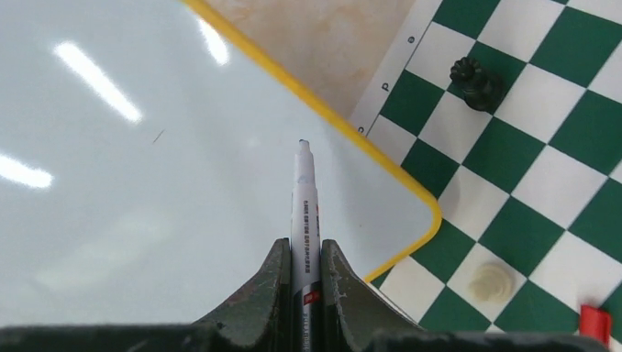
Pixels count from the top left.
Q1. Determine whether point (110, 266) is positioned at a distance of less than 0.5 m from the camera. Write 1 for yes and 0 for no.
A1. 1

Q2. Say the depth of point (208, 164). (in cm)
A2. 22.3 cm

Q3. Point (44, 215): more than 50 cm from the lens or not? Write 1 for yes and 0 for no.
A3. 0

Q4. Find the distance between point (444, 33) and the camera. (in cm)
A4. 27.8 cm

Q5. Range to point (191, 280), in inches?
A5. 11.1 in

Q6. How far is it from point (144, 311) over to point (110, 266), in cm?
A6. 5.2 cm

